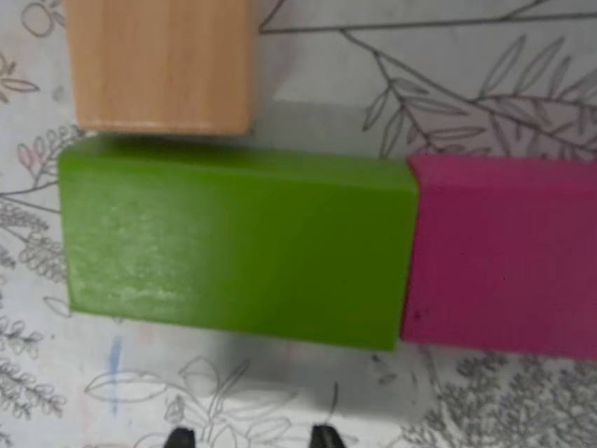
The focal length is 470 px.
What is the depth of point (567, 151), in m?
0.08
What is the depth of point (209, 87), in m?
0.07
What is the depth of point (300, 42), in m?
0.08
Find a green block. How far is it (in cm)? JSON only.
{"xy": [227, 238], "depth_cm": 8.1}
